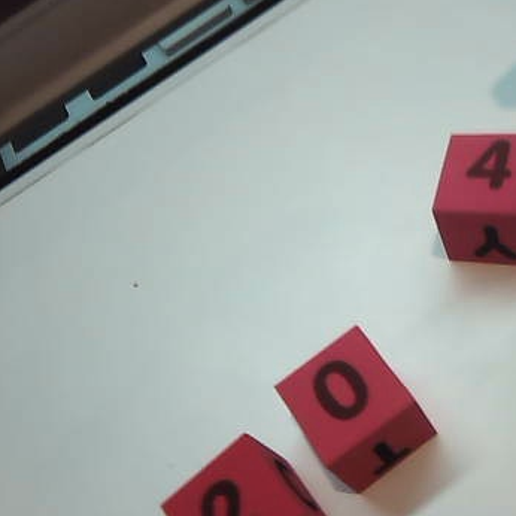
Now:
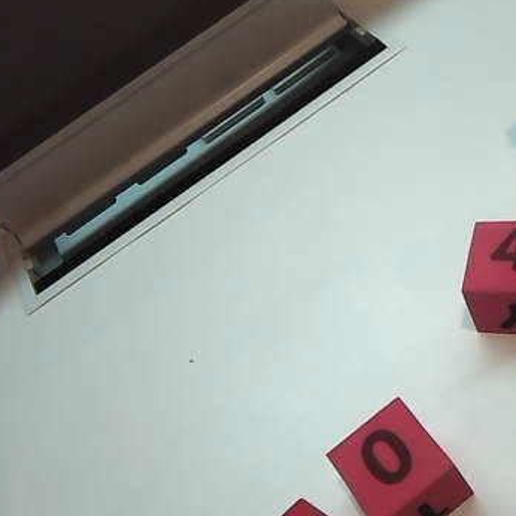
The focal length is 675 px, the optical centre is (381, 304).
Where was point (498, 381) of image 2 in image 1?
[470, 313]
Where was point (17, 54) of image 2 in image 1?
out of view
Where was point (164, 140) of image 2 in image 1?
[118, 44]
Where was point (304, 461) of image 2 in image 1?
[252, 393]
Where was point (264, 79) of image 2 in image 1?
out of view
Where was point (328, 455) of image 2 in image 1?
[277, 387]
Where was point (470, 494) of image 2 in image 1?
[433, 434]
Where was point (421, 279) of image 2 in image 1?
[390, 202]
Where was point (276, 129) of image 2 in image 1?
[239, 33]
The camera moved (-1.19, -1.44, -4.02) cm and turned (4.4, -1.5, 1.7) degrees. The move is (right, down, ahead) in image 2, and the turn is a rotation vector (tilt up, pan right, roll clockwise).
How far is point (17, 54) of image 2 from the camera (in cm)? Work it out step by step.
Match in image 1: out of view, so can't triangulate
Depth ≈ 56.0 cm
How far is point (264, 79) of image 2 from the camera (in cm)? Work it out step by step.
Match in image 1: out of view, so can't triangulate
Depth ≈ 64.4 cm
